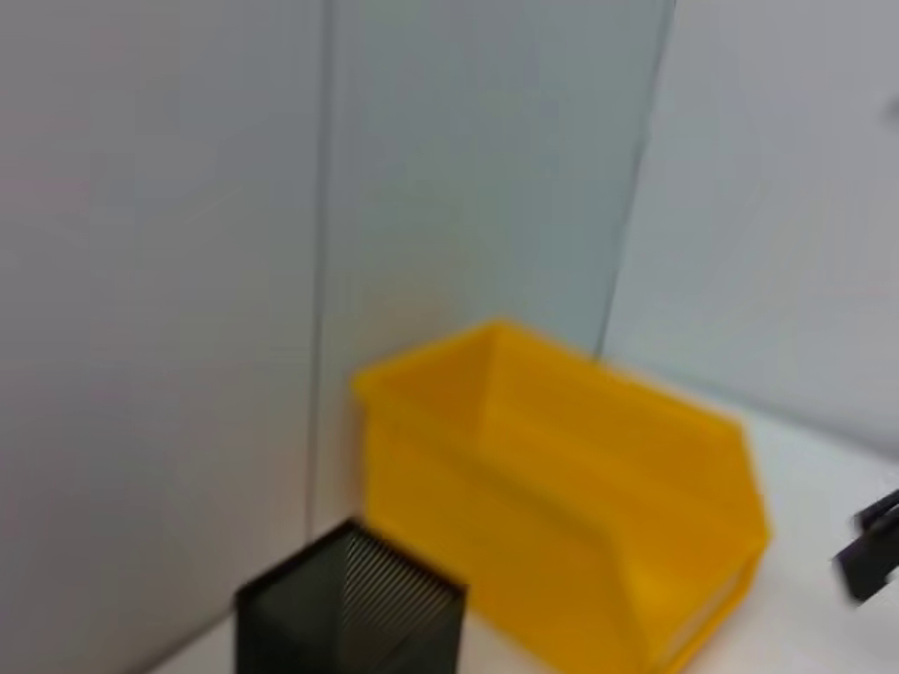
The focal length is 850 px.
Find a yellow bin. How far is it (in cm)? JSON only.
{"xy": [562, 507], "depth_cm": 42.1}
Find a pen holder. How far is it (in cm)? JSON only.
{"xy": [353, 618], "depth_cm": 40.6}
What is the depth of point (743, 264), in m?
0.727
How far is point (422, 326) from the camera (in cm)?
55.6
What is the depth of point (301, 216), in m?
0.436
